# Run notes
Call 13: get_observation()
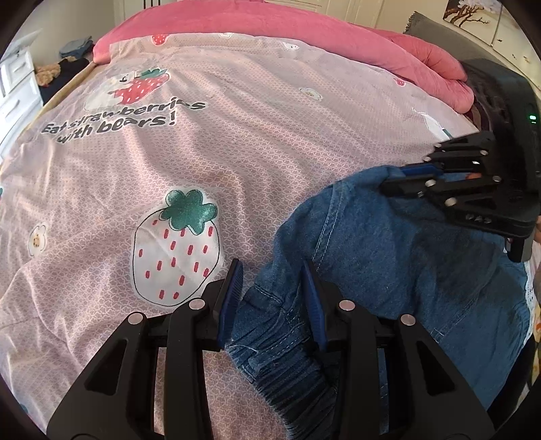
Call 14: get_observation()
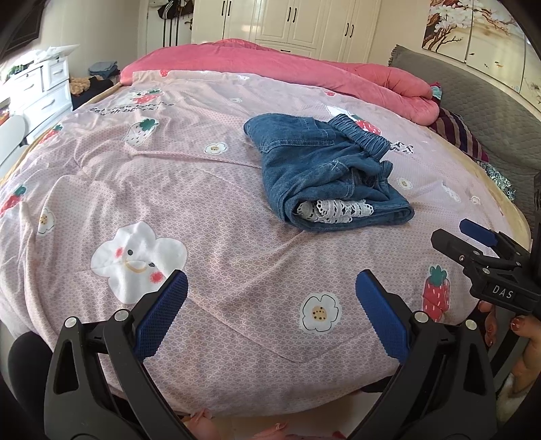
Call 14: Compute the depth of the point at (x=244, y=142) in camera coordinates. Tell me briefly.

Around 305 millimetres.

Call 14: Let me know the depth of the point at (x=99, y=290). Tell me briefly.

118 millimetres from the camera.

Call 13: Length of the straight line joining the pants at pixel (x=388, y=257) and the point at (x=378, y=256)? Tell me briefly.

Looks like 8 millimetres.

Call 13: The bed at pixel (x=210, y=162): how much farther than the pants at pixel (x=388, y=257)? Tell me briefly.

About 32 millimetres.

